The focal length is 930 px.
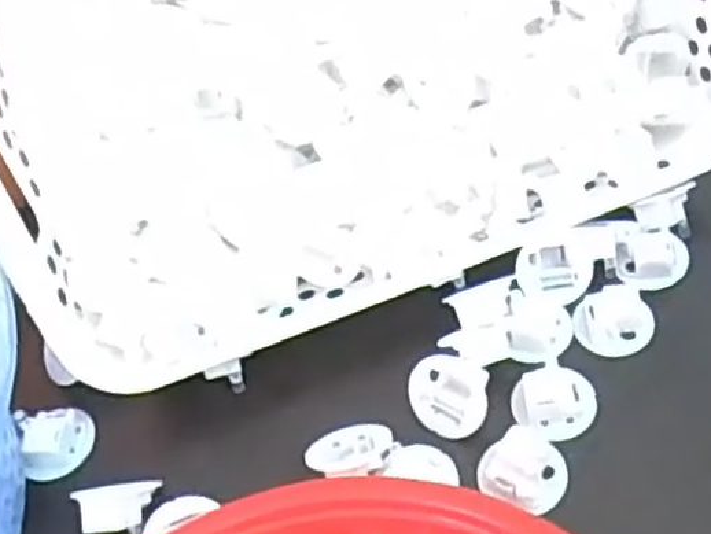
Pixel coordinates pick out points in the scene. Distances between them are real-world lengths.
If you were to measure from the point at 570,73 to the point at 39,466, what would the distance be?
0.911ft

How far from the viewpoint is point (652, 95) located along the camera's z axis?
1.353ft

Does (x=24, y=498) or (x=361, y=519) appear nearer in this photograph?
(x=361, y=519)

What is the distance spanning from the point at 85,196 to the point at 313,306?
106 millimetres

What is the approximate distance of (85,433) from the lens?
1.334ft

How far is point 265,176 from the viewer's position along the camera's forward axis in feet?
1.328

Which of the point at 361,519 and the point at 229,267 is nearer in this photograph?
the point at 361,519

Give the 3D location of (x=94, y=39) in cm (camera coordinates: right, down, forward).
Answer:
(-11.1, -9.7, 40.0)

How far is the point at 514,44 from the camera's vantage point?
1.327 feet

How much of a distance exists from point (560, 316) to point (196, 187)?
0.543ft

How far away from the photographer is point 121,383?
0.380 m

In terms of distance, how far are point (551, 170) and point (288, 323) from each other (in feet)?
0.434

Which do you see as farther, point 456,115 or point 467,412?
point 456,115

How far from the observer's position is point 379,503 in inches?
13.54

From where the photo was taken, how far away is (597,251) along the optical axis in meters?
0.406

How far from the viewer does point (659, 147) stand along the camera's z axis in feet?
1.358

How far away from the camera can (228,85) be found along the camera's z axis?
0.407m

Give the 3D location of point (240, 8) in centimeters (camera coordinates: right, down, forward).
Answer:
(-4.9, -11.1, 40.3)

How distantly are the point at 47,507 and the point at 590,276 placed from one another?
0.806 feet

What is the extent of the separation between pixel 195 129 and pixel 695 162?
222 millimetres

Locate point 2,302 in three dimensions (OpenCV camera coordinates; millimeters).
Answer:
(-118, 12, 320)
